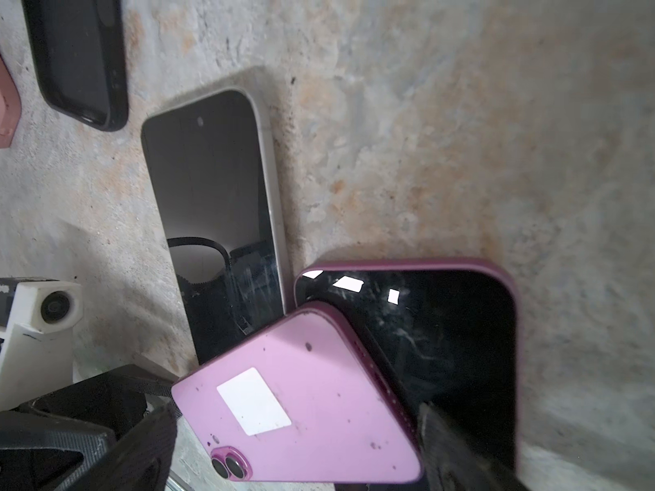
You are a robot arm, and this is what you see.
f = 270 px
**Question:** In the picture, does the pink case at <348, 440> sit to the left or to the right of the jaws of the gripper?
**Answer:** right

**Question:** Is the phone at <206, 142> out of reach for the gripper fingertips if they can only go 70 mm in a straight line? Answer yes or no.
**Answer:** Yes.

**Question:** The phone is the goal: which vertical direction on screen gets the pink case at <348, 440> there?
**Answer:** up

